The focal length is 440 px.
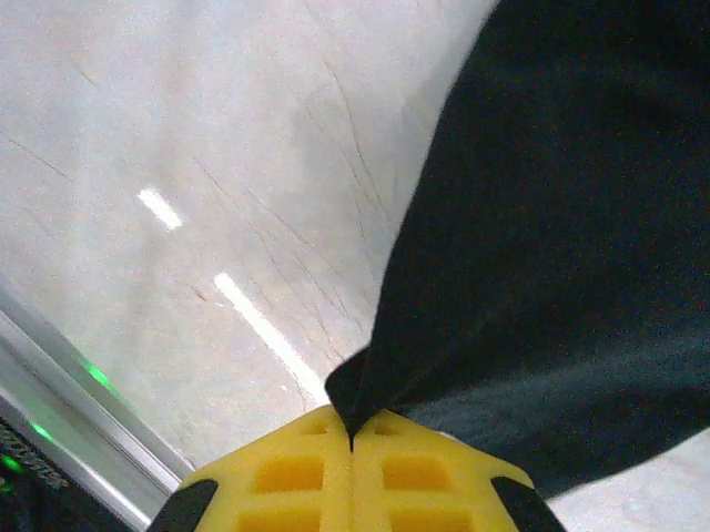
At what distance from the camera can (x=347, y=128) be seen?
151 millimetres

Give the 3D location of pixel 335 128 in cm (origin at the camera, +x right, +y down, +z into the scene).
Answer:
(-0.5, -4.8, 15.1)

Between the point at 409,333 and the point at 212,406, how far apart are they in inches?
3.48

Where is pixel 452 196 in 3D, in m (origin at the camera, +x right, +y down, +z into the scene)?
(0.037, -0.026, 0.157)

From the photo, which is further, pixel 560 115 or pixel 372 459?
pixel 560 115

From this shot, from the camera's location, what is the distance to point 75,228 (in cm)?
15.9

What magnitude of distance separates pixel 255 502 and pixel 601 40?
0.544 ft

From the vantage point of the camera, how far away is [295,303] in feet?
0.555

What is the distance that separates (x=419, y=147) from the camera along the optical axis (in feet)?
0.504

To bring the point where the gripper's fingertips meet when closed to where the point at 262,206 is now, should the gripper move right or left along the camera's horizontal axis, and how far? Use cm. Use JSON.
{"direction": "left", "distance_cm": 3.2}

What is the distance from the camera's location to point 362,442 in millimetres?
73

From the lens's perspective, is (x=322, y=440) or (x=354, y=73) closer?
(x=322, y=440)

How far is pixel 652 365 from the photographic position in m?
0.170

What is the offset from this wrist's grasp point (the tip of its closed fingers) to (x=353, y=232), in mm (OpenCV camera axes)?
(1, -48, 69)

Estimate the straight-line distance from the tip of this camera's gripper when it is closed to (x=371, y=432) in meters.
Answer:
0.016

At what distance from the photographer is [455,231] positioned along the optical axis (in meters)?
0.160

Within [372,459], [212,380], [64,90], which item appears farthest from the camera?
[212,380]

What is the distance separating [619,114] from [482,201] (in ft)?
0.177

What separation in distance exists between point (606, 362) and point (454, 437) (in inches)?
2.66

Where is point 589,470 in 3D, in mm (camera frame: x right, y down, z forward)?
(108, 91, 194)

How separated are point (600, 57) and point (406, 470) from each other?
14.6cm

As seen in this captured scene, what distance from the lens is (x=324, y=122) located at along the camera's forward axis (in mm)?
150

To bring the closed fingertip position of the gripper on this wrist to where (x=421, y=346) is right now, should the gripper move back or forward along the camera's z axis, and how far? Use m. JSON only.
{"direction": "forward", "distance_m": 0.072}

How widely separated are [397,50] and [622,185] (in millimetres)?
93

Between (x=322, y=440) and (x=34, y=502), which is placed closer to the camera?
(x=322, y=440)

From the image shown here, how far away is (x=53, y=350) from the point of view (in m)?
0.188

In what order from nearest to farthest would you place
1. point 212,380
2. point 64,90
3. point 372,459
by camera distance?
point 372,459, point 64,90, point 212,380
